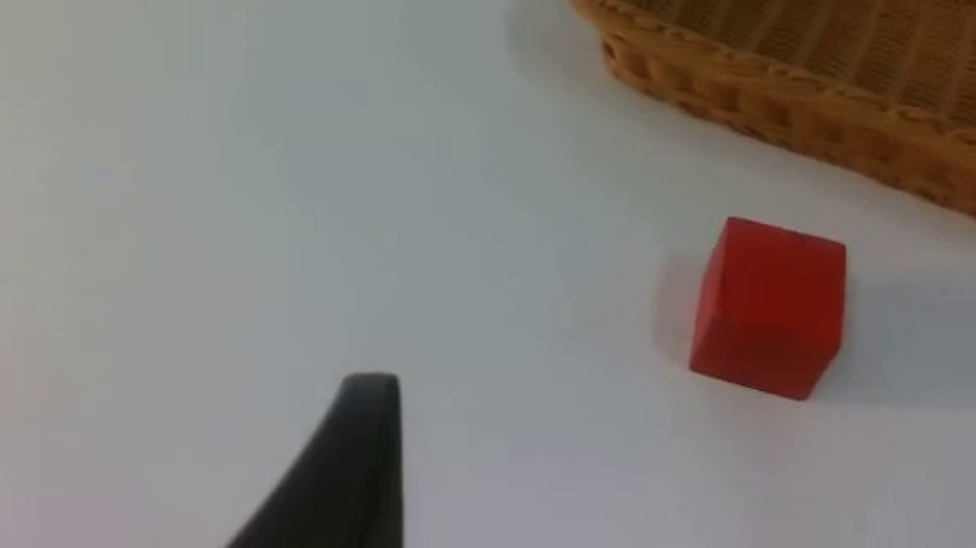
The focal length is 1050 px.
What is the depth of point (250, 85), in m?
0.545
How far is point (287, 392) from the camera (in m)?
0.436
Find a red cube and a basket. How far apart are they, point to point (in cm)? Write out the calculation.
Red cube: pixel (766, 304), depth ≈ 41.1 cm
Basket: pixel (769, 76), depth ≈ 46.5 cm
Gap in the image plane ≈ 9.4 cm
Depth gap = 46.5 - 41.1 = 5.4 cm
Straight-line distance = √(gap in the image plane² + depth gap²) = √(9.4² + 5.4²) = 10.8 cm
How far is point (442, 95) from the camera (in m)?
0.543
